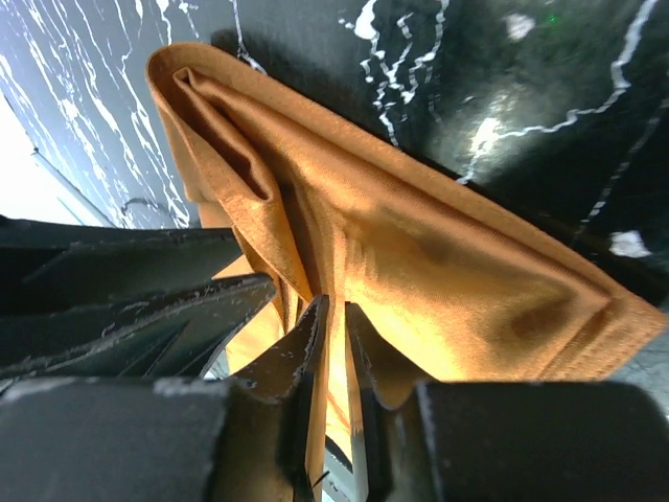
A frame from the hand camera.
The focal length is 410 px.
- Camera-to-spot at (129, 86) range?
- 21.4 centimeters
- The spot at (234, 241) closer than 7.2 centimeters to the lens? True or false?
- false
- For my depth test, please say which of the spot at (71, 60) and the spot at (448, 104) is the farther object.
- the spot at (71, 60)
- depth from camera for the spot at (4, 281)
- 12.3 centimeters
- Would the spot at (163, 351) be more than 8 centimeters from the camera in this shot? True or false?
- true
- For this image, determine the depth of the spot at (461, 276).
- 11.5 centimeters
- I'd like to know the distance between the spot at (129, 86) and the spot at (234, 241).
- 11.5 centimeters
